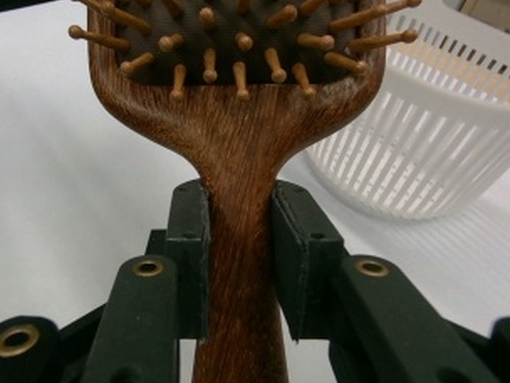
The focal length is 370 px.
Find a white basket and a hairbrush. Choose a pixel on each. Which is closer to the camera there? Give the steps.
White basket: pixel (463, 108), depth ≈ 16.8 cm
Hairbrush: pixel (237, 69), depth ≈ 8.3 cm
Comparison: 8.3 < 16.8
Closer to the camera: hairbrush
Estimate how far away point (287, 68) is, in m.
0.085
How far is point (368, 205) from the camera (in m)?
0.235
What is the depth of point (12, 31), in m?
0.391
